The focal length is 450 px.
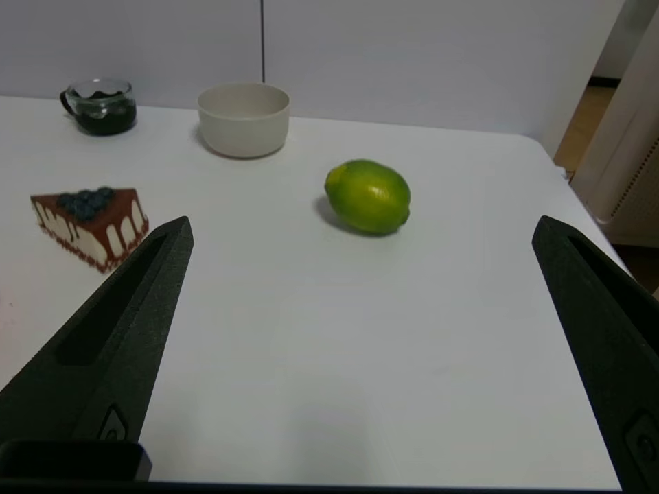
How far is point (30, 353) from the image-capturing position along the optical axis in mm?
315

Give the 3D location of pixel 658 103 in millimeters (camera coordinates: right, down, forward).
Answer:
(1000, -437, 1370)

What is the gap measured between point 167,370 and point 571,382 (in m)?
0.296

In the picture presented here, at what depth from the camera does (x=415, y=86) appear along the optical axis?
0.624m

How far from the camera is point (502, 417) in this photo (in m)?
0.305

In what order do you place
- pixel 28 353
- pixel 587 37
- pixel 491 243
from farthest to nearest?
pixel 587 37, pixel 491 243, pixel 28 353

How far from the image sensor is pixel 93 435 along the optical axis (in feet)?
0.231

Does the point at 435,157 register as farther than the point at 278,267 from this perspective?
Yes

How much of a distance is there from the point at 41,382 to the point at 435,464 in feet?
0.851

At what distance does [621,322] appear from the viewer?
0.088 metres

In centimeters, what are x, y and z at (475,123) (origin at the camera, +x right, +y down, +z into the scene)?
(21.4, -18.1, 66.1)

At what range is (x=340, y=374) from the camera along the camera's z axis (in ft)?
1.058

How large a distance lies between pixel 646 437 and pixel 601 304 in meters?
0.027

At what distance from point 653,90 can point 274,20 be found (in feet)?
4.486

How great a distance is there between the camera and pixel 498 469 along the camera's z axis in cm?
27.5

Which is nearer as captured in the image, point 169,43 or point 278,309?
point 278,309

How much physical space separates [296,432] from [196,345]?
0.333 ft

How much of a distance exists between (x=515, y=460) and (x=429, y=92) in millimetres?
496

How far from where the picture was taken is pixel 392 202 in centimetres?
41.8

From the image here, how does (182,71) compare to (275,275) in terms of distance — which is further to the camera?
(182,71)

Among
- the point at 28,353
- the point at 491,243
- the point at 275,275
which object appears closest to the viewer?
the point at 28,353

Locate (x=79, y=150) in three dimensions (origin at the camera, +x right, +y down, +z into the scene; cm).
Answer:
(-30.9, -11.9, 54.6)

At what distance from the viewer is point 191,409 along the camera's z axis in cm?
29.0
